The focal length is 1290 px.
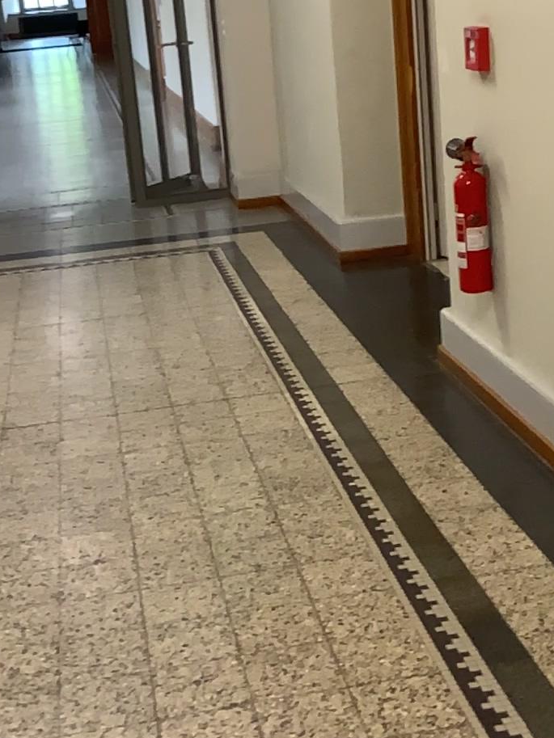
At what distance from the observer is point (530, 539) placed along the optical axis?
3357mm

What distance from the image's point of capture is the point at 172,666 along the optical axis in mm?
2895

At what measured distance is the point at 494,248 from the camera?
13.8ft

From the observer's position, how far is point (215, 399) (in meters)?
4.63

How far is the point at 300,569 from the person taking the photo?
331 cm

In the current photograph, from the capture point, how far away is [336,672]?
2816mm

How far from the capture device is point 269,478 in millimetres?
3915
